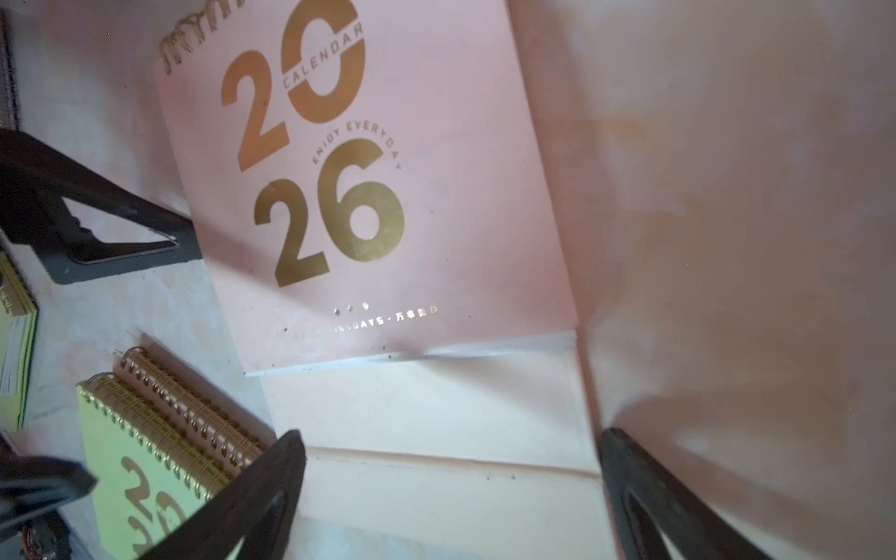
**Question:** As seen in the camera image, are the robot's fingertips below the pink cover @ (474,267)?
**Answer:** Yes.

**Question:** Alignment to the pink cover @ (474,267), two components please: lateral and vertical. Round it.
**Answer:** 1 cm right and 5 cm up, then it's aligned.

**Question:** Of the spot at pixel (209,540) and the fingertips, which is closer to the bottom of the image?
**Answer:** The spot at pixel (209,540) is nearer the bottom of the image than the fingertips.

